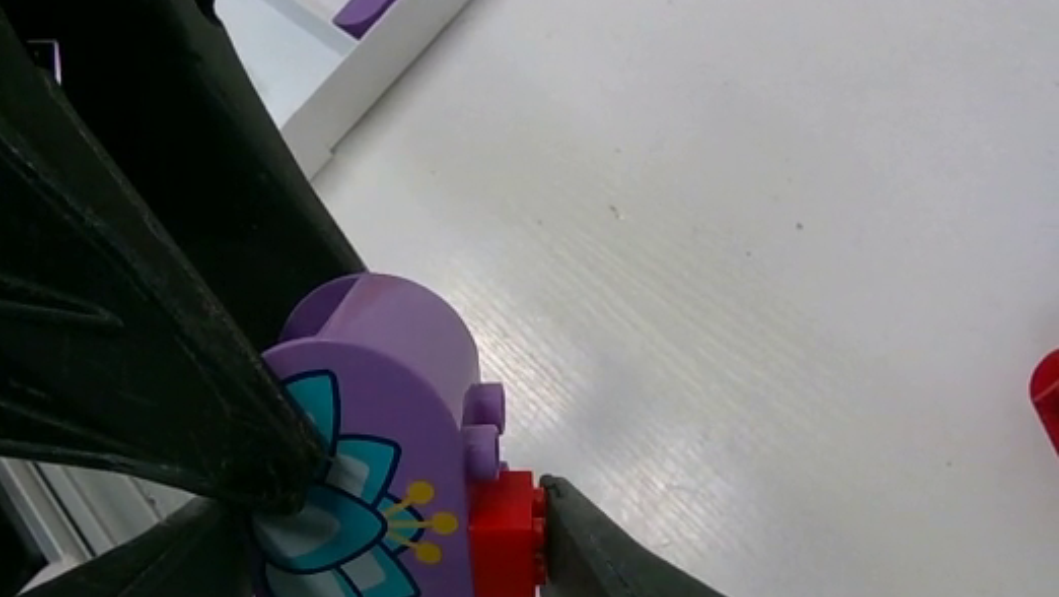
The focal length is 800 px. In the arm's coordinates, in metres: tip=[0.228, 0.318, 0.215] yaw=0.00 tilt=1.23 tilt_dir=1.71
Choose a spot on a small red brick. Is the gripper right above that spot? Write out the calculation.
Small red brick: pixel (506, 537)
Going straight down, the gripper lands at: (396, 494)
Gap right in the image ≈ 0.025 m
Gap up in the image ≈ -0.012 m
Image right, in the arm's axes = (cos(yaw), sin(yaw)) = (cos(0.00), sin(0.00)) = (1.000, 0.000)
Image up, in the arm's axes = (-sin(yaw), cos(yaw)) = (0.000, 1.000)
Move = gap right × image right + gap up × image up = 0.025 × (1.000, 0.000) + (-0.012) × (0.000, 1.000) = (0.025, -0.012) m
Target = tip + move = (0.228, 0.318) + (0.025, -0.012) = (0.253, 0.306) m
Distance to move = √(0.025² + (-0.012)²) = 0.028 m
Lined up (within 0.02 m)? 0.028 ≥ 0.02, so no
